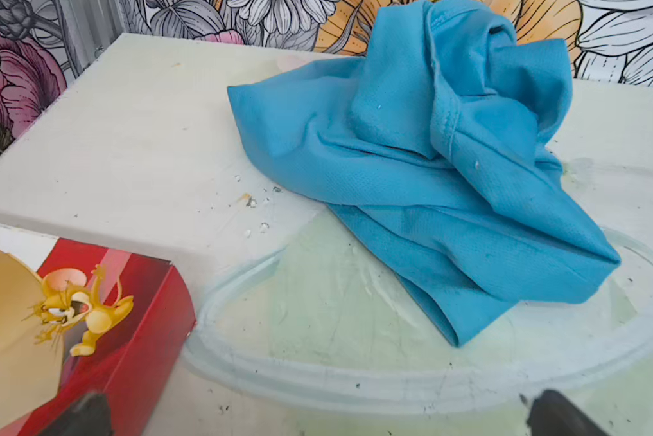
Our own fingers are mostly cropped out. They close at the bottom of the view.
> How far ahead, along the approach direction, is the cloth near column 408, row 134 from the gripper fingers? Reply in plain English.
17.0 cm or so.
> left or right to line up w/ the cloth near column 408, row 134? Reply in plain English.
Hmm, right.
